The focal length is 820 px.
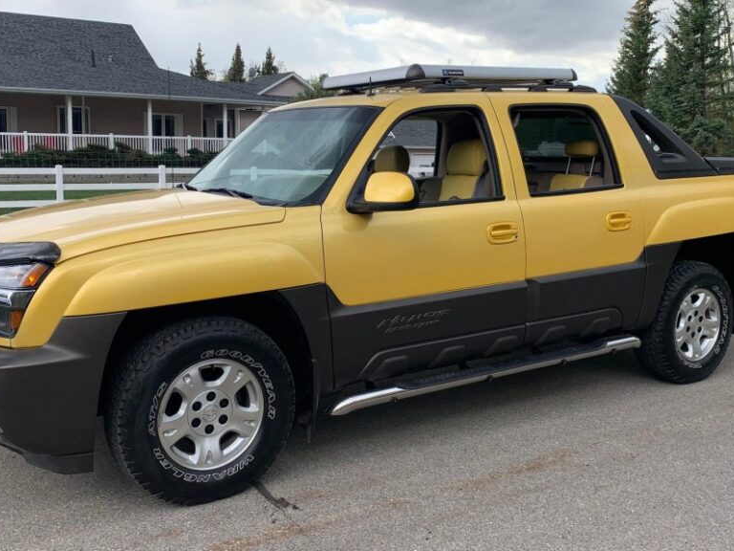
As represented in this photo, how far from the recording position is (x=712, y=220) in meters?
5.68

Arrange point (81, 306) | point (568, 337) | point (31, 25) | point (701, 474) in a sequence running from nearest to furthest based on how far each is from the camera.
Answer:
point (81, 306) → point (701, 474) → point (568, 337) → point (31, 25)

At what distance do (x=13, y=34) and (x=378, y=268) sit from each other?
101 ft

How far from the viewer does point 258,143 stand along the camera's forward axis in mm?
5059

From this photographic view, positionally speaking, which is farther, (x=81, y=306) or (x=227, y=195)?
(x=227, y=195)

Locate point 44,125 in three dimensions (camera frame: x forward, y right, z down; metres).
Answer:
(30.22, -12.10, -5.61)

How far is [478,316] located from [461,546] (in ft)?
4.92

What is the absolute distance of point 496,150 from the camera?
4831 millimetres

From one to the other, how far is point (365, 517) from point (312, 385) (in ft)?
2.49

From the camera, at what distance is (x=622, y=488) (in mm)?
4069

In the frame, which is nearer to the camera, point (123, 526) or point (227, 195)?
point (123, 526)

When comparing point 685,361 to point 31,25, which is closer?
point 685,361

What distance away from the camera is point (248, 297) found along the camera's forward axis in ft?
13.0

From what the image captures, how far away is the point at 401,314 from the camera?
4336 mm

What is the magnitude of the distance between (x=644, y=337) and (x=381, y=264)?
2.37 meters

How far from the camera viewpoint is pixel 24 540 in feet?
11.4

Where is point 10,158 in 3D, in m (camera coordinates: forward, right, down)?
(25.62, -11.33, -3.73)

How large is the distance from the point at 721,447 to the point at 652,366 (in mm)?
1138

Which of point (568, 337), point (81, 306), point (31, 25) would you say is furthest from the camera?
point (31, 25)

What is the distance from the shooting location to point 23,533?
3528 millimetres

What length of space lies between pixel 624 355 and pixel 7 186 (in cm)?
1356

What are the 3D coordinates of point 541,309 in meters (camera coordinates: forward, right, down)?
(4.91, 1.04, 0.20)

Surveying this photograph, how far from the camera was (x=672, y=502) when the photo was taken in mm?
3921
